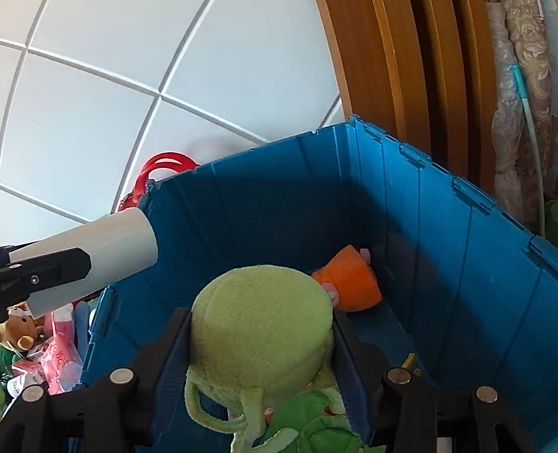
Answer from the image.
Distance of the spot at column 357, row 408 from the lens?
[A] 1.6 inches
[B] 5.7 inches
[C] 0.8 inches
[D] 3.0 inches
[D]
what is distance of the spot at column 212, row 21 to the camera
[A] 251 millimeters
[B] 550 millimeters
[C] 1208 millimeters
[B]
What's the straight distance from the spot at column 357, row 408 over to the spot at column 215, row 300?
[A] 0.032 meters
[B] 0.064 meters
[B]
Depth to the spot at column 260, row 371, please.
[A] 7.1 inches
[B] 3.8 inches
[B]
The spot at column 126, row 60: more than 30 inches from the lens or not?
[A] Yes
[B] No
[B]
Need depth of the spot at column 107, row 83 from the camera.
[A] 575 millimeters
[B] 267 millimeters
[A]
